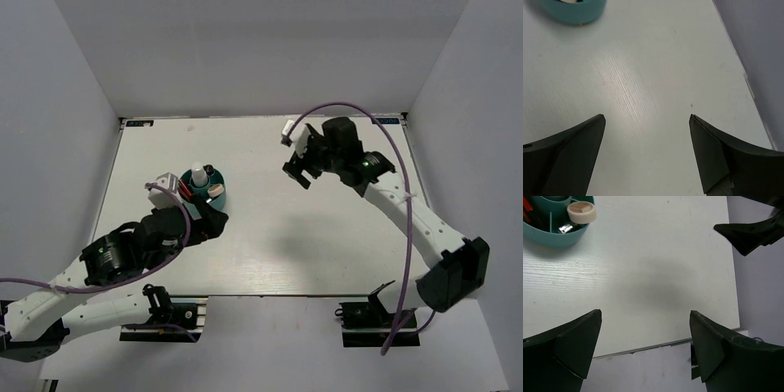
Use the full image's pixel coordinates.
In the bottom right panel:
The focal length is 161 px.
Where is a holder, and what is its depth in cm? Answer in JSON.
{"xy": [557, 234], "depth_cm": 27.9}
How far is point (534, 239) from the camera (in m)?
0.30
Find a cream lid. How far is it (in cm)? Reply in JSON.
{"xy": [581, 211], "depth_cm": 28.5}
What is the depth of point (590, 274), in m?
0.39
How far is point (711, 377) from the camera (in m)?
0.09
